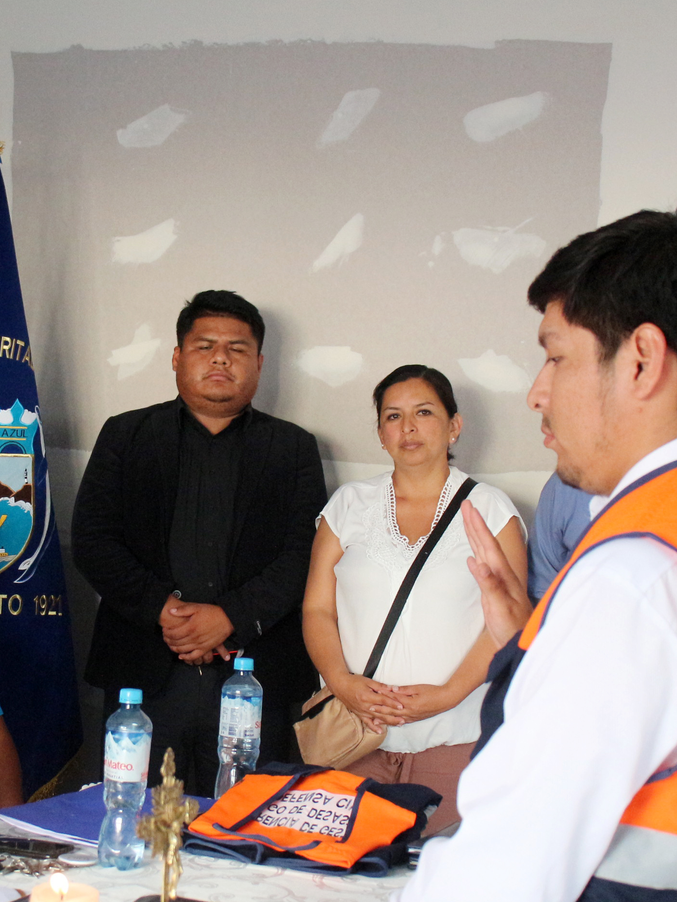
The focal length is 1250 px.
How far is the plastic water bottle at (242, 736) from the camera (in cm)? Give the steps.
Endpoints: (239, 656), (230, 787)
Real size ≈ 28.3 cm
Size in pixels = sqrt((239 - 230)^2 + (787 - 656)^2) = 131 px
Distance from the camera = focal length * real size / size in pixels = 1250 * 28.3 / 131 = 270.0 cm
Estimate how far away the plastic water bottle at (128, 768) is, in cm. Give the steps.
Endpoints: (129, 688), (122, 870)
Real size ≈ 30.0 cm
Size in pixels = sqrt((129 - 122)^2 + (870 - 688)^2) = 182 px
Distance from the camera = focal length * real size / size in pixels = 1250 * 30.0 / 182 = 206.0 cm
